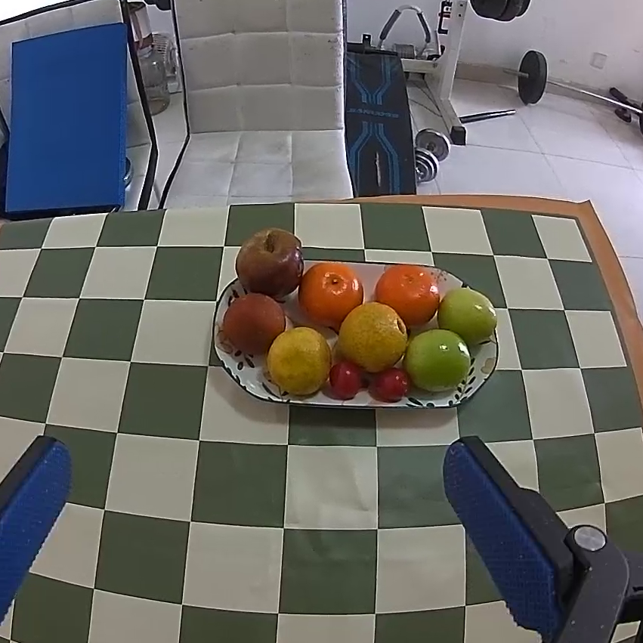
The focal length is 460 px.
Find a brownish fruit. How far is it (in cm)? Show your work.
Pixel: (253, 322)
Edges: (234, 346), (272, 298)
Size in pixels = √((272 − 234)² + (346 − 298)²) = 61 px
Actual size ≈ 5.5 cm
Depth = focal length × actual size ÷ size in pixels = 460 × 5.5 ÷ 61 = 41.5 cm
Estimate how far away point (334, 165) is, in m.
1.047
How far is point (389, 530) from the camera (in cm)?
35.2
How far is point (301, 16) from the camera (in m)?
0.910
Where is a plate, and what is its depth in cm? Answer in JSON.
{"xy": [241, 366], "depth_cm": 42.9}
